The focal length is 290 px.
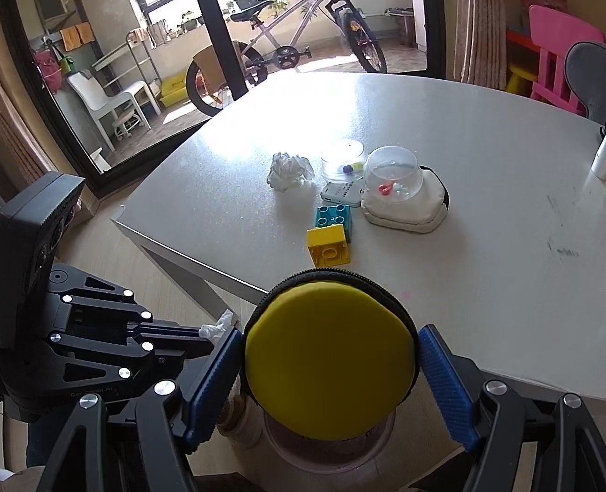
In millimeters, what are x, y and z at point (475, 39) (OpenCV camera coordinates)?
(754, -970, 878)

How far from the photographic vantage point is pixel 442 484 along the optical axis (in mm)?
353

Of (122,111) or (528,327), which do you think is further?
(122,111)

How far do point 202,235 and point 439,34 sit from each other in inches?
62.69

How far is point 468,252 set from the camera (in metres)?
0.23

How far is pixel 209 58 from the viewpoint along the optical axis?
131.2 cm

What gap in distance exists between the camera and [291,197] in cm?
32.9

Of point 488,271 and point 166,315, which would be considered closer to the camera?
point 488,271

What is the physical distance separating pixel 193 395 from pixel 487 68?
61.62 inches

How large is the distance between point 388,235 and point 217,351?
20.3 centimetres

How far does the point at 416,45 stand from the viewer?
1.91 meters

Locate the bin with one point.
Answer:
[329, 455]

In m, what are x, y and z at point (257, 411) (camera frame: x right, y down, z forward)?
(-0.110, 0.366, 0.560)

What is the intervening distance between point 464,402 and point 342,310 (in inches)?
2.20

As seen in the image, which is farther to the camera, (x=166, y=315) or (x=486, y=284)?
(x=166, y=315)

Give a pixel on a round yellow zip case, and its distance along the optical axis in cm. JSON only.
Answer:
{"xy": [329, 366], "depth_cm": 10.4}

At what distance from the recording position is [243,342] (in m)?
0.12

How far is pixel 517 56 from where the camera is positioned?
2.837ft

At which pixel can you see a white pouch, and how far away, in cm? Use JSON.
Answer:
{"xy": [404, 210], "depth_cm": 25.2}

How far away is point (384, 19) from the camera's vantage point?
1991 mm
